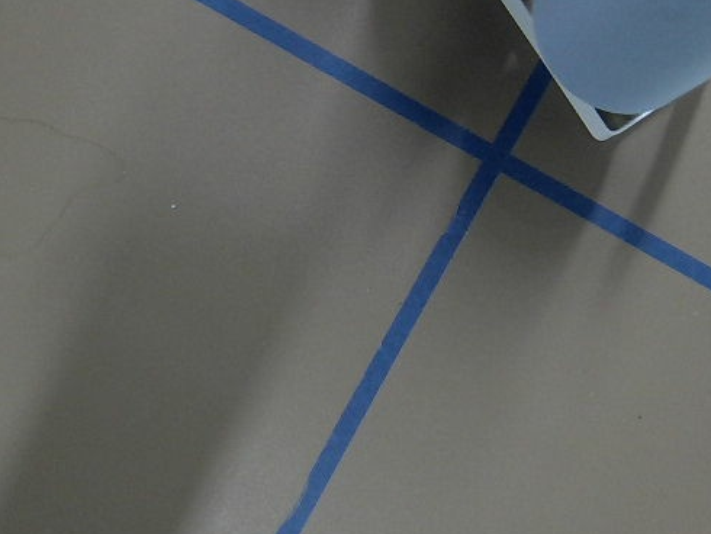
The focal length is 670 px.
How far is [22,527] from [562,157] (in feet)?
1.033

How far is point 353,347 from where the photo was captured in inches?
12.76

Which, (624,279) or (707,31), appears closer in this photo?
(707,31)

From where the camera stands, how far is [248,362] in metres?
0.321

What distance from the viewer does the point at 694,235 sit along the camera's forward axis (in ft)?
1.104

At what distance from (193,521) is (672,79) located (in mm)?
279

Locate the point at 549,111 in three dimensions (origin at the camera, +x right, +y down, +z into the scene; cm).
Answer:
(9.5, -7.7, 33.1)

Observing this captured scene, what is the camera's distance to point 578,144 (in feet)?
1.090

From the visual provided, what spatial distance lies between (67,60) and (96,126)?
0.034m

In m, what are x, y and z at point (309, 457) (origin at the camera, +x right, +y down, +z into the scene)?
(-0.022, 0.092, 0.323)

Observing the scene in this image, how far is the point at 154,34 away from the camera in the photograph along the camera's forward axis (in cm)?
31.7

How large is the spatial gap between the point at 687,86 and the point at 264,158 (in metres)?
0.181

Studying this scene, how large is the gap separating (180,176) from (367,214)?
0.299 feet

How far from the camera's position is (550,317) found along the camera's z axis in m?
0.331

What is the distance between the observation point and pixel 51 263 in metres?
0.314

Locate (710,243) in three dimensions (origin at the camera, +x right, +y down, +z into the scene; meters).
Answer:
(0.177, -0.012, 0.337)

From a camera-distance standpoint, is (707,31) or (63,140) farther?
(63,140)

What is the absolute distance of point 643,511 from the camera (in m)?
0.334

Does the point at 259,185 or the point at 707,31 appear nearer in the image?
the point at 707,31

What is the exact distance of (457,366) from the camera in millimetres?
328

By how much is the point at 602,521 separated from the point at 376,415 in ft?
0.410
